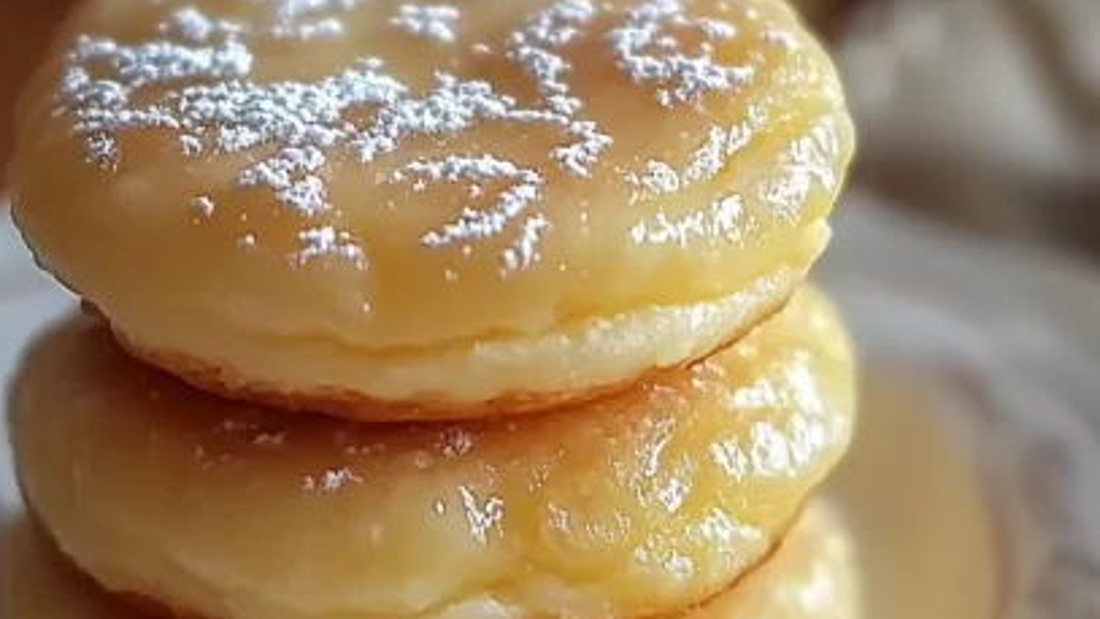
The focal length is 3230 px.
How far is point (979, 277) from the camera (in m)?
0.37
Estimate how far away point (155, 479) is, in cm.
28.9
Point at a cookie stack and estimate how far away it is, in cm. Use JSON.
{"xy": [428, 377], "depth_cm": 27.6}
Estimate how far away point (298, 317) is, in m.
0.27
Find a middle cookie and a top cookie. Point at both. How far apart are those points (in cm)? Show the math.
Middle cookie: pixel (433, 498), depth ≈ 28.2 cm
Top cookie: pixel (433, 147), depth ≈ 28.5 cm
Offset across the image ≈ 3.1 cm
Depth offset = 28.5 - 28.2 = 0.3 cm
Total distance = √(offset across the image² + depth offset²) = √(3.1² + 0.3²) = 3.1 cm
